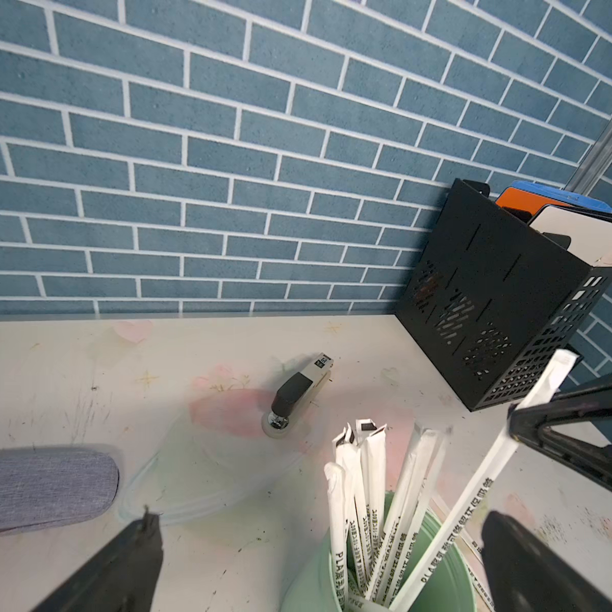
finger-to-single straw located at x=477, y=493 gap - 15 cm
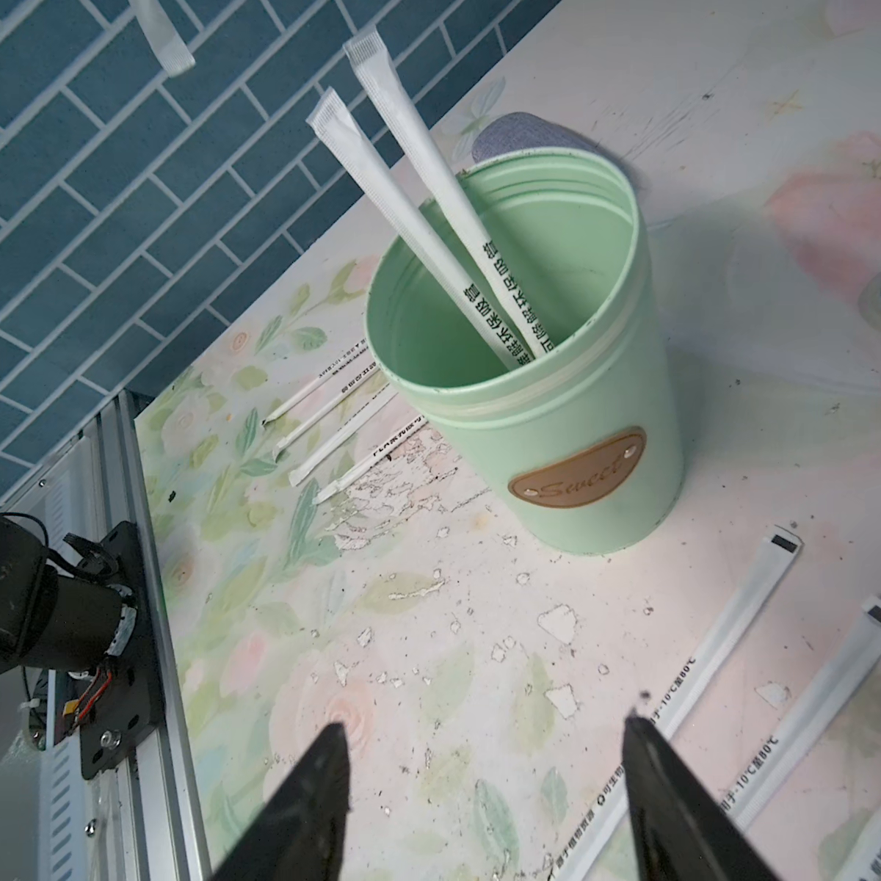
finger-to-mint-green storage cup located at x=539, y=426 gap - 10 cm
